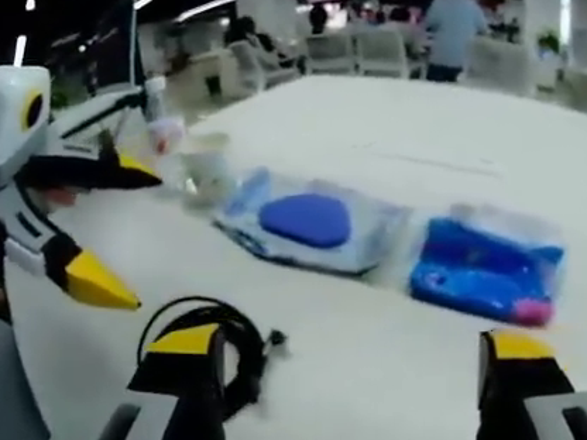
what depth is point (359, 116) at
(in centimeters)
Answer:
61.6cm
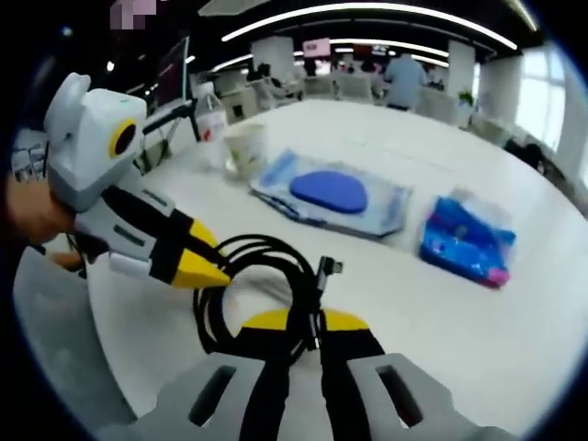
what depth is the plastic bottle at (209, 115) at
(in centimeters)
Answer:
28.3cm
